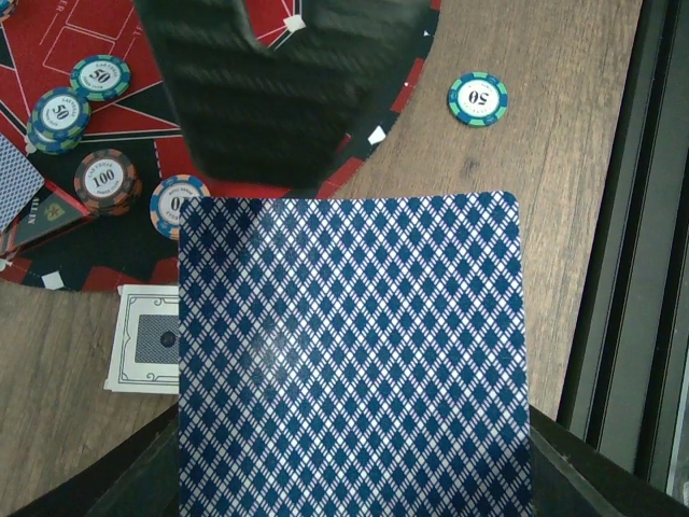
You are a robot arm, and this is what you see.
Input: How far back from the spot at pixel (348, 378) is the spot at pixel (168, 360) along the optical axis?
Output: Depth difference is 179 millimeters.
Input: Could you tell me how far apart the spot at pixel (208, 194) and the spot at pixel (168, 360) really are?
Output: 106 millimeters
Input: Please determine how far apart the spot at pixel (461, 164) and the spot at pixel (52, 312) are.
Output: Approximately 292 millimeters.
Input: Depth of the spot at pixel (208, 194) from the viewer?
Output: 271 millimeters.
Input: What's the depth of the spot at pixel (52, 312) in this frame?
Output: Roughly 280 millimeters from the viewpoint.
Input: Range to the spot at pixel (604, 323)?
Output: The camera is 260 millimeters from the spot at pixel (604, 323).
